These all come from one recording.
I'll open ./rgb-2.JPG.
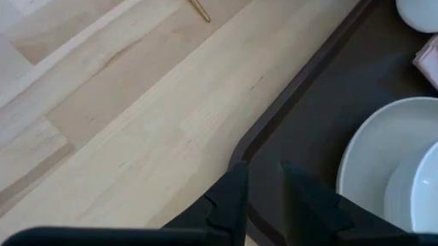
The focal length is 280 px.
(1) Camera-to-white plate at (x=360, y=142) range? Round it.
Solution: 11 in
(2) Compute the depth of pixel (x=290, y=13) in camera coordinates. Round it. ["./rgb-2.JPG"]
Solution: 13 in
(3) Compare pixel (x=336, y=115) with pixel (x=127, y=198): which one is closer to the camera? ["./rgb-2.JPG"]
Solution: pixel (x=127, y=198)
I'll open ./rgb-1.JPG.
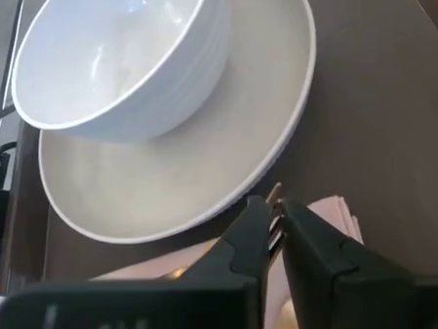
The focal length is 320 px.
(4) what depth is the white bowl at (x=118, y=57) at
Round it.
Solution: 10 in
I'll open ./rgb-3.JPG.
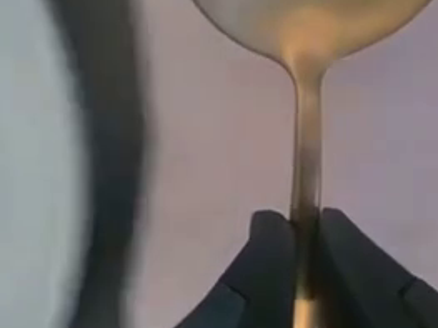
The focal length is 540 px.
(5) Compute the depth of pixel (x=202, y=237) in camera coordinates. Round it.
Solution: 6 in
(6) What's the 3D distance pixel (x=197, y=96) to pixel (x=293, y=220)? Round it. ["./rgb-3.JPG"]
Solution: 2 in
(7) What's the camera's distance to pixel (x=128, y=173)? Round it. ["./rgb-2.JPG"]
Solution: 10 in
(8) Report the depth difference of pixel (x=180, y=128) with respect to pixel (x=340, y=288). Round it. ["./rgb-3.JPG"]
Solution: 3 in
